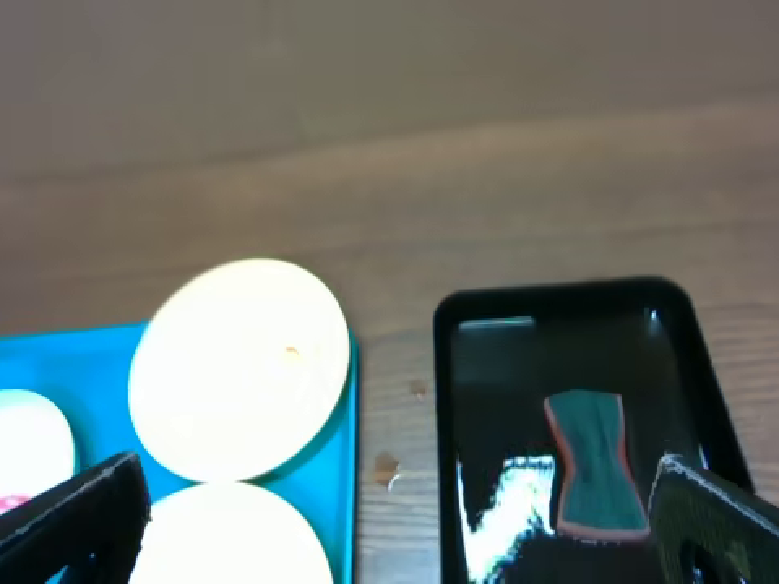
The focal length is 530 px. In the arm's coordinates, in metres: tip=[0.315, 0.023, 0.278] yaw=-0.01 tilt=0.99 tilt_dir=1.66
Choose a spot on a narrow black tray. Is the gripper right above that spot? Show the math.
Narrow black tray: at (499, 390)
Spot straight below the gripper: (465, 578)
Offset right in the picture ≈ 0.034 m
Offset up in the picture ≈ 0.126 m
Picture right, in the arm's axes = (cos(yaw), sin(yaw)) = (cos(-0.01), sin(-0.01)) = (1.000, -0.010)
Picture up, in the arm's axes = (-sin(yaw), cos(yaw)) = (0.010, 1.000)
Move = offset right × picture right + offset up × picture up = 0.034 × (1.000, -0.010) + 0.126 × (0.010, 1.000) = (0.035, 0.126) m
New position = tip + move = (0.315, 0.023) + (0.035, 0.126) = (0.350, 0.149) m
Length of the move = √(0.035² + 0.126²) = 0.131 m
Lined up (within 0.02 m)? 0.131 ≥ 0.02, so no
